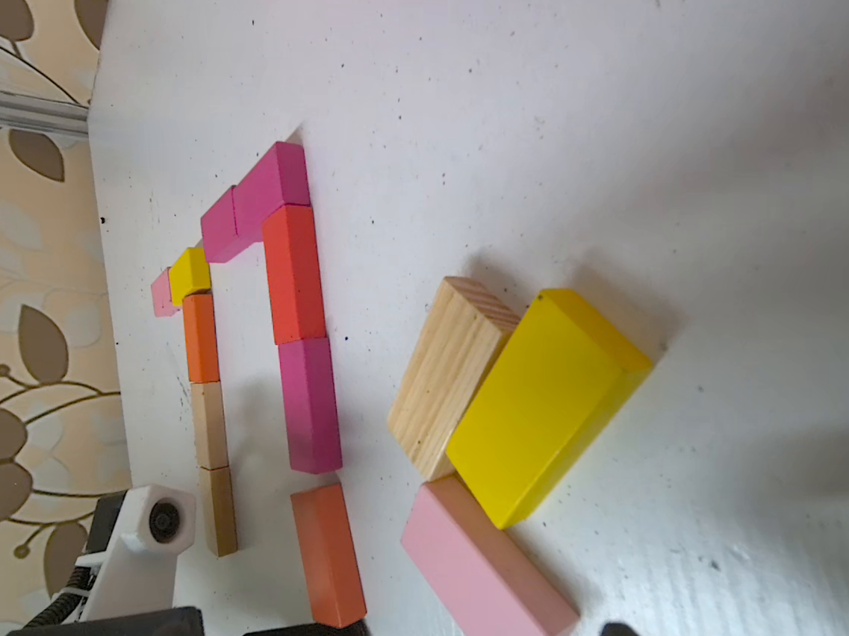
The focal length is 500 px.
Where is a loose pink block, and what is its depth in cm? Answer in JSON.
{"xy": [485, 587], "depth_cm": 15.2}
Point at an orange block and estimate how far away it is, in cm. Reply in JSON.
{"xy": [328, 553], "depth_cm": 22.8}
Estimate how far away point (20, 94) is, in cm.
74.9
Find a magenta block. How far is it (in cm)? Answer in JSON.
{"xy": [310, 404], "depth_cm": 22.9}
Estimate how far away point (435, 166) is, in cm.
16.9
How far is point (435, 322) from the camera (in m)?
0.16
